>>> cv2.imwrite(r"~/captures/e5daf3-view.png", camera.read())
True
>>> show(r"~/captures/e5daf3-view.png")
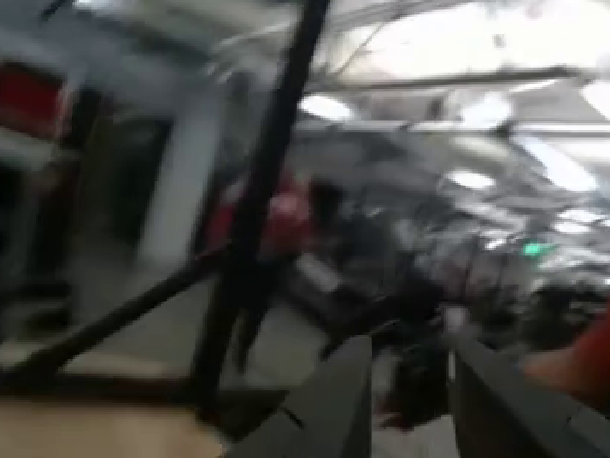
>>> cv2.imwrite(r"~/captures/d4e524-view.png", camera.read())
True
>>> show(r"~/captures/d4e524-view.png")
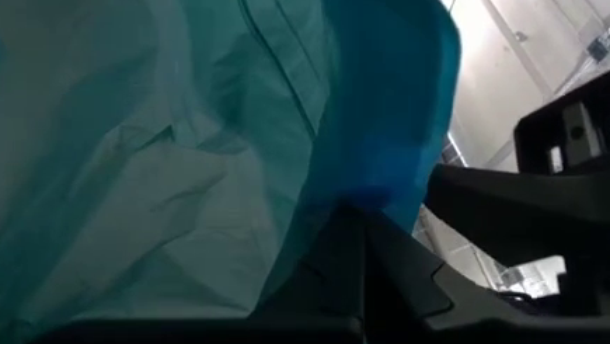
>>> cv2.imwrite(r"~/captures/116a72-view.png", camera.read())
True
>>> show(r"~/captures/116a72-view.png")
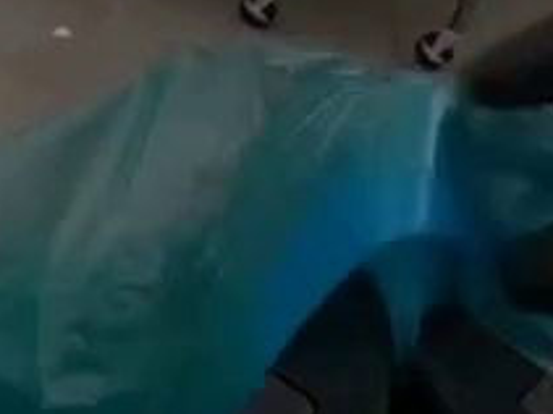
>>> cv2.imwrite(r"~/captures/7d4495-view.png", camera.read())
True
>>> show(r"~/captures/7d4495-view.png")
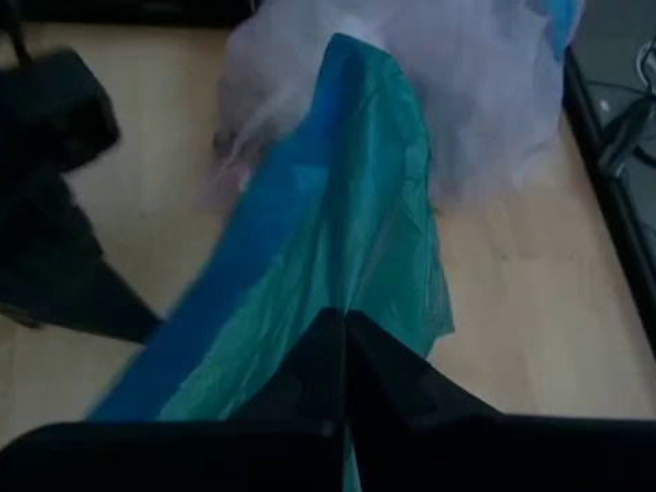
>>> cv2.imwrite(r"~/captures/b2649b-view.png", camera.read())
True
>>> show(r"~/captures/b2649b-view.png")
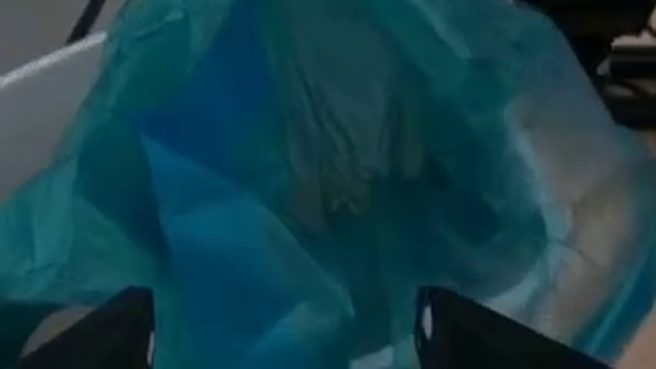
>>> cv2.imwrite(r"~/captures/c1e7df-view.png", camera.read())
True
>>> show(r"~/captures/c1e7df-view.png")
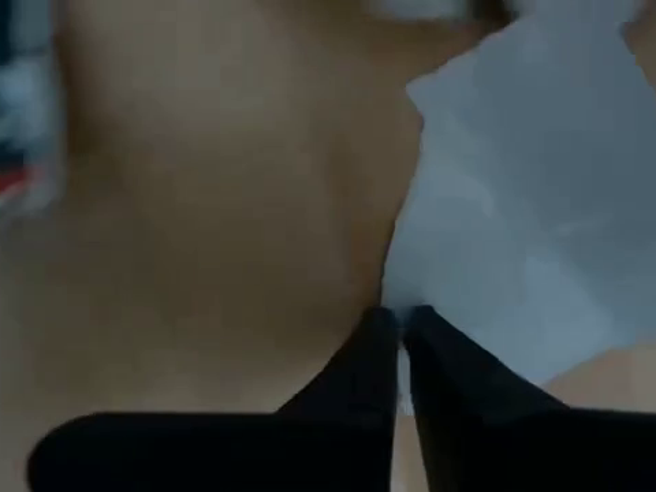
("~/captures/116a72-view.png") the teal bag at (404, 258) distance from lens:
3.9 inches.
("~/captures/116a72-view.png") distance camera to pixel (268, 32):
101.0 inches.
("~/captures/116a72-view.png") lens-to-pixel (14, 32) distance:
88.5 inches.
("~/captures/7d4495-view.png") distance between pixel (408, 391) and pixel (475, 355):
13.1 inches.
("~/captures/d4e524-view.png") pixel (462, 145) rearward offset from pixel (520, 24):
51.2 inches.
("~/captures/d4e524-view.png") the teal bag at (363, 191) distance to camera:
4.8 inches.
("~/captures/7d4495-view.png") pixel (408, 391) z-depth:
2.5 inches.
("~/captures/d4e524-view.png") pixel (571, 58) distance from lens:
110.4 inches.
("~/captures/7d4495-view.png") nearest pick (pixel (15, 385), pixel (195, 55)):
Pixel (15, 385).
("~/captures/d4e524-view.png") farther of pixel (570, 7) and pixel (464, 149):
Pixel (464, 149).
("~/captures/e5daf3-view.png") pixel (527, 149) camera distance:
174.1 inches.
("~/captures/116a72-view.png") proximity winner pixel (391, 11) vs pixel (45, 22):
Pixel (45, 22).
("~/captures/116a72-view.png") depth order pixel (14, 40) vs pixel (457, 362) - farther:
Pixel (14, 40).
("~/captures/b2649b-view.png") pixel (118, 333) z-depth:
3.2 inches.
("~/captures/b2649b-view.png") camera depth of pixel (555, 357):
3.2 inches.
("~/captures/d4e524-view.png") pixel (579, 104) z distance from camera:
7.8 inches.
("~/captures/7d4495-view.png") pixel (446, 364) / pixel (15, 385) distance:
12.6 inches.
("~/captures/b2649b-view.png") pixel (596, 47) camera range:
20.0 inches.
